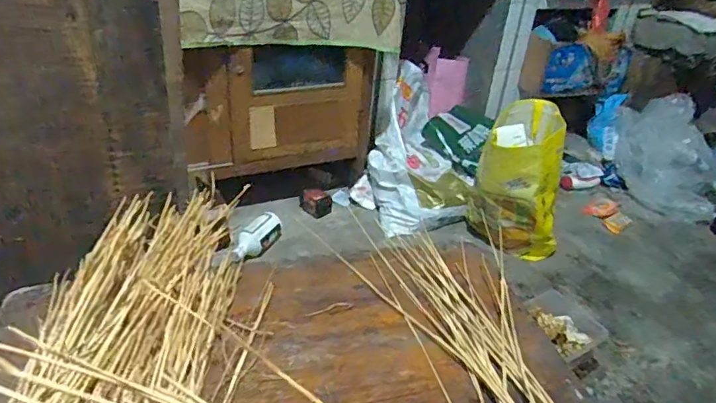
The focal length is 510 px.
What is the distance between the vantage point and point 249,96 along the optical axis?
1342 mm

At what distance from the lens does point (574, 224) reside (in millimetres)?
1676

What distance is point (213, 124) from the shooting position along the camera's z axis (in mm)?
1353

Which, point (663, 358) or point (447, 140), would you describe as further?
point (447, 140)

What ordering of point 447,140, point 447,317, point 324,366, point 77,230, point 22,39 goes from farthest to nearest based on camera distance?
1. point 447,140
2. point 77,230
3. point 22,39
4. point 447,317
5. point 324,366

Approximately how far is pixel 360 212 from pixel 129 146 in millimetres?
757

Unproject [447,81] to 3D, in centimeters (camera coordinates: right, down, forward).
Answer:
(36.3, -47.9, 201.5)

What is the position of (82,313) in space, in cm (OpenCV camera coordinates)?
(-37.1, 15.2, 70.4)

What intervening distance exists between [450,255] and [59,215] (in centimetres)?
77.7

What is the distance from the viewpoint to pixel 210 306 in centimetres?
79.3

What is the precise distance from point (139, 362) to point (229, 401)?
0.125 metres

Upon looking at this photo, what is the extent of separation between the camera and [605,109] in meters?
2.011

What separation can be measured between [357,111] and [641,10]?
1.204 metres

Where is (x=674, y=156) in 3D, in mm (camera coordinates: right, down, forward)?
(1239, -177, 1912)

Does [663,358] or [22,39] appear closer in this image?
[22,39]

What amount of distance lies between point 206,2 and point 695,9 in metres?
1.972

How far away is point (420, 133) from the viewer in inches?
73.84

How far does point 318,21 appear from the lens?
4.299 ft

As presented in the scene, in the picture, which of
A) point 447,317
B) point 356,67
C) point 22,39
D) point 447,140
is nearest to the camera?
point 447,317

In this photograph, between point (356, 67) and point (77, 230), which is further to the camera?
point (356, 67)

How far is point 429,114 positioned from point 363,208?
623 mm

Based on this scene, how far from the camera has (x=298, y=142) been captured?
4.876ft

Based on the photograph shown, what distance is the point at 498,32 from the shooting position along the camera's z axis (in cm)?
184.1
